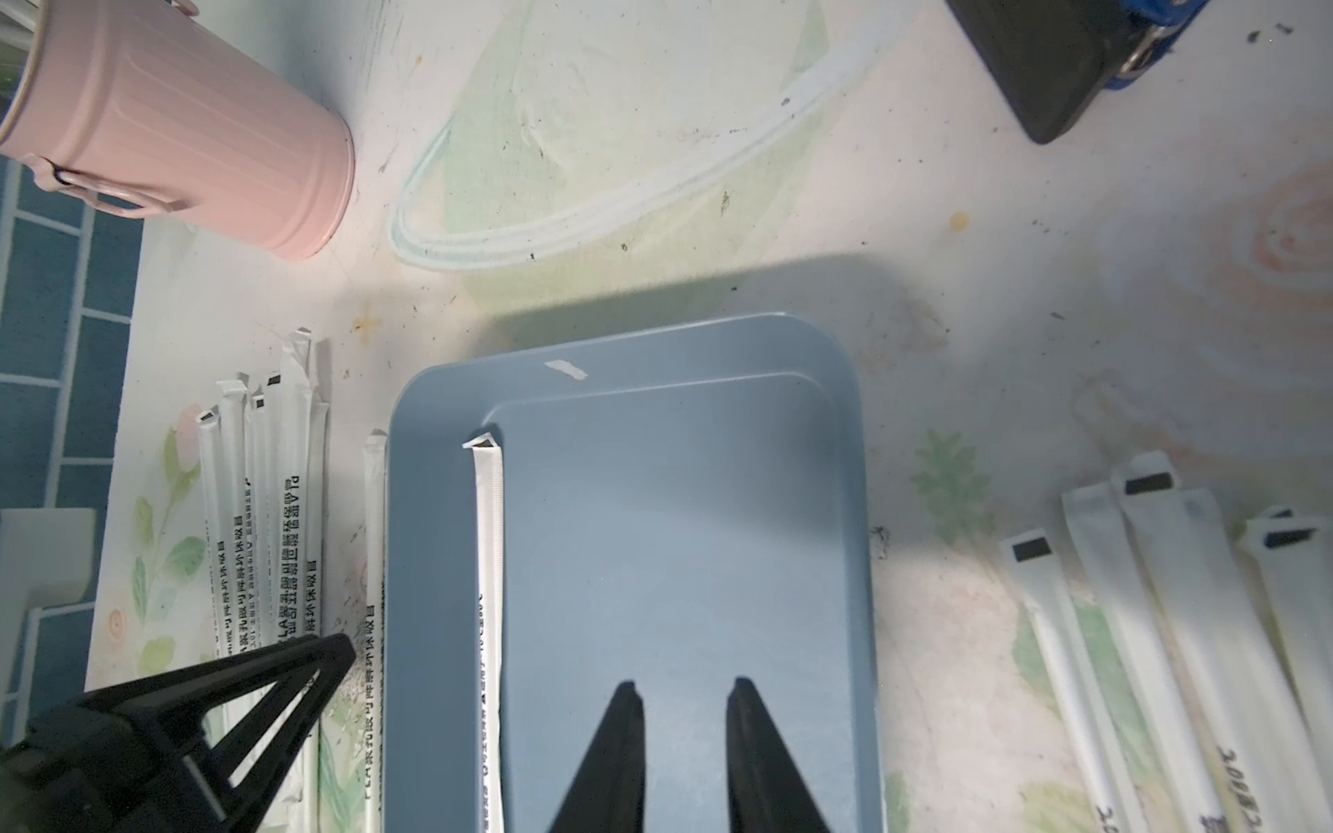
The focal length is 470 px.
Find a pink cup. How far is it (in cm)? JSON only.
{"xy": [146, 116], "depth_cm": 20.6}
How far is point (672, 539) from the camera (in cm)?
18.9
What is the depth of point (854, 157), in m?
0.174
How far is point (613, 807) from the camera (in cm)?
6.4
